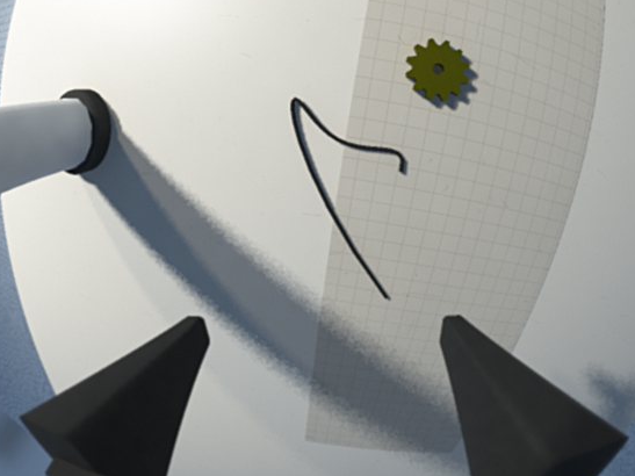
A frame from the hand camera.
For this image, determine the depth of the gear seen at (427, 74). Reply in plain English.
From the lens, the gear seen at (427, 74) is about 8.5 inches away.
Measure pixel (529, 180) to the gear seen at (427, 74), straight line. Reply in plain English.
The segment joining pixel (529, 180) and the gear seen at (427, 74) has a length of 5.0 inches.
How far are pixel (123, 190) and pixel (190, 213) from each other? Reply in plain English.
A straight line from pixel (123, 190) to pixel (190, 213) would be 3.4 inches long.
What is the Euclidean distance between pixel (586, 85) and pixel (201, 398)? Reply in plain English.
The real-world distance between pixel (586, 85) and pixel (201, 398) is approximately 22.3 inches.
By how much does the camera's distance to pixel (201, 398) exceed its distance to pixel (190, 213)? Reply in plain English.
The difference in camera distance, pixel (201, 398) minus pixel (190, 213), is 3.9 inches.
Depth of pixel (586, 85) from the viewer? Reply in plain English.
Seen from the camera, pixel (586, 85) lies at a depth of 7.7 inches.
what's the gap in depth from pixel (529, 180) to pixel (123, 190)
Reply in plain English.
The depth of pixel (123, 190) exceeds that of pixel (529, 180) by 2.4 inches.
